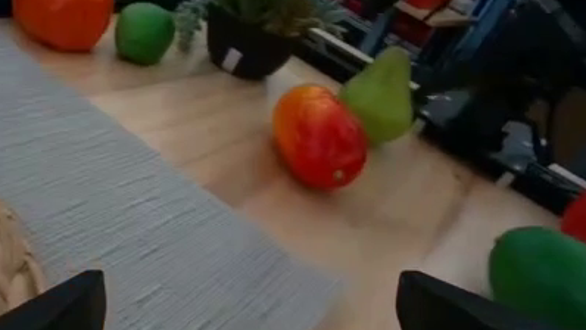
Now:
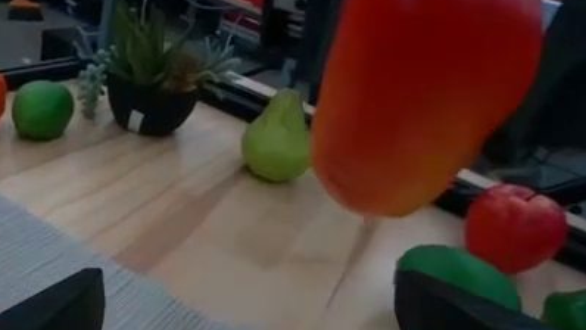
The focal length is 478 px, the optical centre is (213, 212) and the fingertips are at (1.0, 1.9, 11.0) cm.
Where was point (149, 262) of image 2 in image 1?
[239, 198]
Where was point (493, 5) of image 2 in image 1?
out of view
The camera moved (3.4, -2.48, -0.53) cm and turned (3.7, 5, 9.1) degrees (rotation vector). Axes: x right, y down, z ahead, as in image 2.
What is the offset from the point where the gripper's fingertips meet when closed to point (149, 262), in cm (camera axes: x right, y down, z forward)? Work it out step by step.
Same point in image 1: (239, 198)
Lens distortion: small
Without the rotation = (239, 198) rotated by (-3.7, -5, -9.1) degrees = (197, 228)
Disparity in x = 197 - 149 = 48 px
Pixels from centre = 197 - 213 = -16 px
Depth = (focal length × move right - pixels from centre × move ahead) / disparity = (478 × 3.4 - (-16) × (-0.53)) / 48 = (1625.2 - 8.48) / 48 = 1616.72 / 48 = 33.7 cm
Right of the camera = (x - centre x) × depth / focal length = (149 - 213) × 33.7 / 478 = -4.5 cm
Down from the camera = (y - centre y) × depth / focal length = (262 - 212) × 33.7 / 478 = 3.5 cm
Offset = (right, down, depth) - fingertips = (-4.5, 3.5, 33.7) - (1.0, 1.9, 11.0) = (-5.5, 1.6, 22.7) cm
Between the fingers? no
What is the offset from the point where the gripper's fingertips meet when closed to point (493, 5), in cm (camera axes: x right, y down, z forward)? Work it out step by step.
Same point in image 1: out of view, so can't triangulate
Estimated depth ≈ 12.1 cm
Right of the camera = (x - centre x) × depth / focal length = (493 - 213) × 12.1 / 478 = 7.1 cm
Down from the camera = (y - centre y) × depth / focal length = (5 - 212) × 12.1 / 478 = -5.2 cm
Offset = (right, down, depth) - fingertips = (7.1, -5.2, 12.1) - (1.0, 1.9, 11.0) = (6.1, -7.1, 1.1) cm
Between the fingers? no
